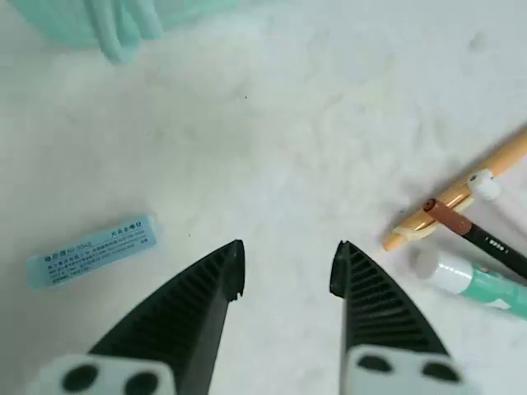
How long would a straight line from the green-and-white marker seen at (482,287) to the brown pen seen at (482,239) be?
about 2.6 cm

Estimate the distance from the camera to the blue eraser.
about 17.6 cm

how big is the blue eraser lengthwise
about 6.3 cm

